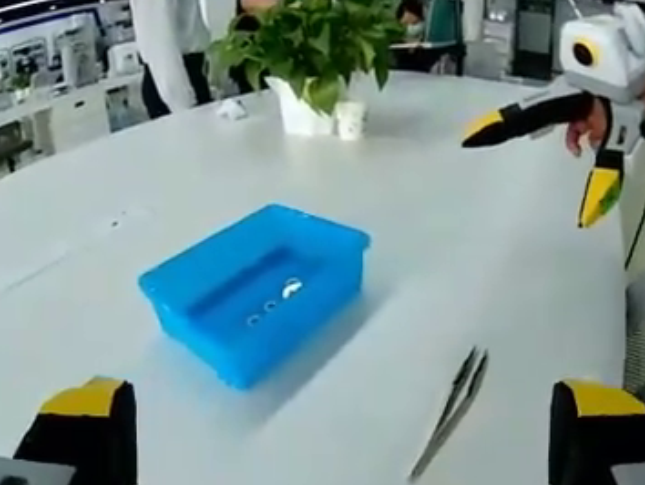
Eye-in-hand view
Please identify which of the container seen at 257,288 and the tweezers seen at 452,403 is nearest the camera.
=> The tweezers.
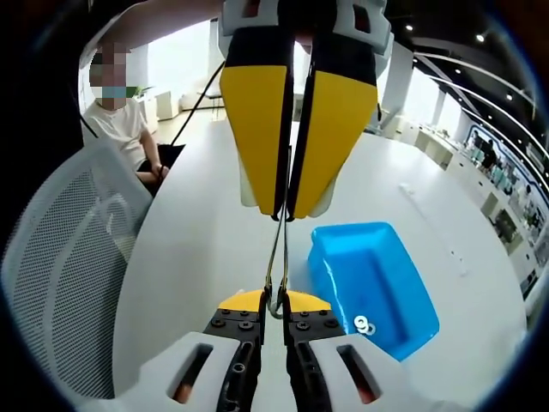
Please identify which of the point at 247,209 and the white desk seen at 193,249 is nearest the camera.
=> The white desk seen at 193,249.
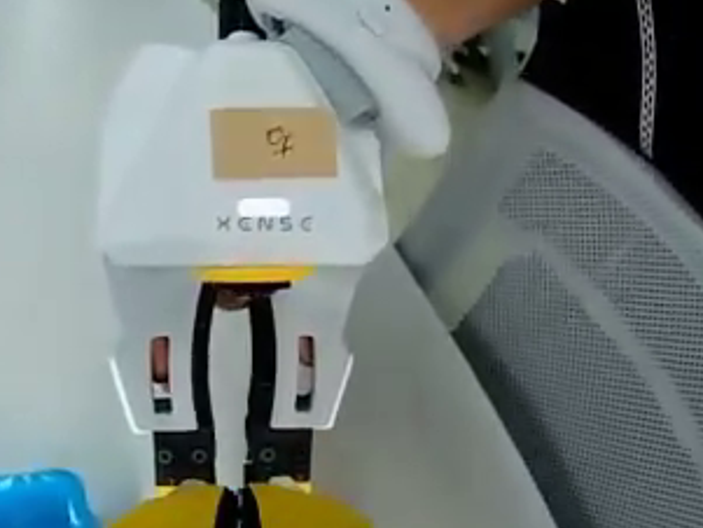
Please identify which of the point at 472,311 and the point at 78,449 is nearest the camera.
=> The point at 78,449.
